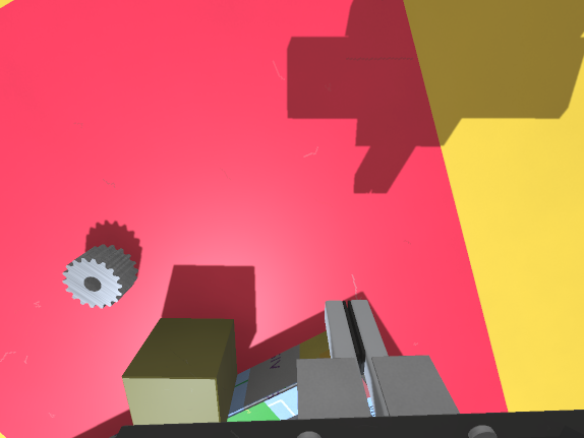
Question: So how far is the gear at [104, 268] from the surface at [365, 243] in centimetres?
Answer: approx. 12.5 cm

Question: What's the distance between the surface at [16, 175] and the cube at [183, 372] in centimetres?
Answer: approx. 11.9 cm

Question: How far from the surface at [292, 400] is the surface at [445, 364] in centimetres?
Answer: approx. 9.5 cm

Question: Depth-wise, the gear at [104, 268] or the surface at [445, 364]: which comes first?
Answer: the gear at [104, 268]

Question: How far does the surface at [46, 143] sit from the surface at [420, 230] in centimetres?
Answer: approx. 17.8 cm

